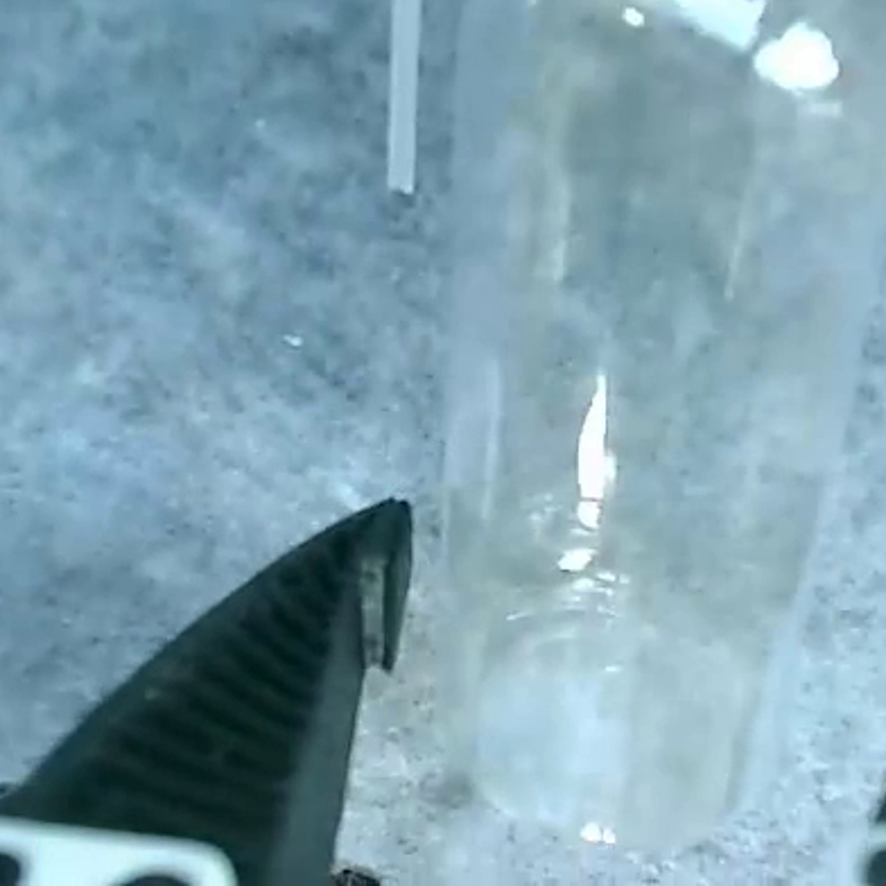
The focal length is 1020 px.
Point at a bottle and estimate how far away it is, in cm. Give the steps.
Pixel: (674, 141)
Opposite edges: (452, 318), (861, 329)
Size in pixels = sqrt((861 - 452)^2 + (329 - 318)^2) = 409 px
True size: about 5.3 cm
Depth = focal length * true size / size in pixels = 1020 * 5.3 / 409 = 13.2 cm
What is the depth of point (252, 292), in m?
0.13
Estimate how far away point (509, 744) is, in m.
0.16
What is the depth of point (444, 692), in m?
0.15
